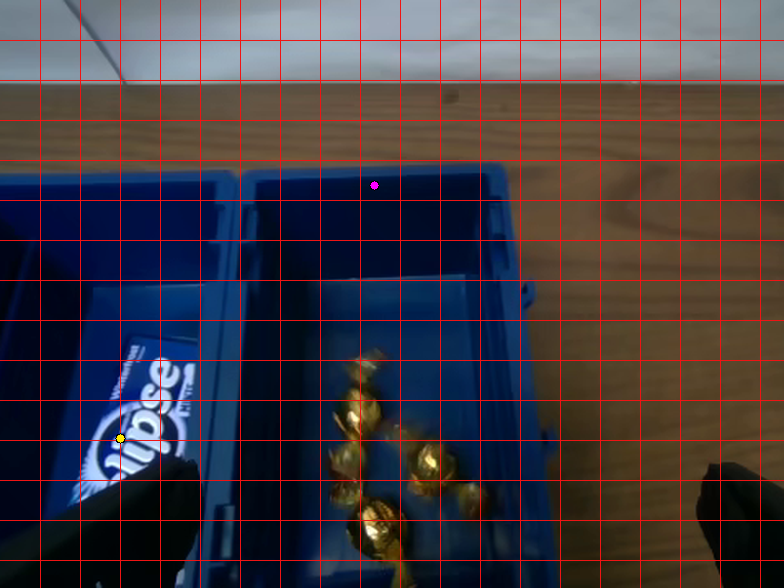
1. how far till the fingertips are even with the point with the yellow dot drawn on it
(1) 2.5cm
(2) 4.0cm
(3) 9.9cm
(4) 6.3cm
4
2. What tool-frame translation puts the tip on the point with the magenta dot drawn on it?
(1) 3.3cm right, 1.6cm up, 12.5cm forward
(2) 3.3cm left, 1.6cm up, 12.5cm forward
2
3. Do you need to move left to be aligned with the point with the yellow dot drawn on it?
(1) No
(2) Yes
2
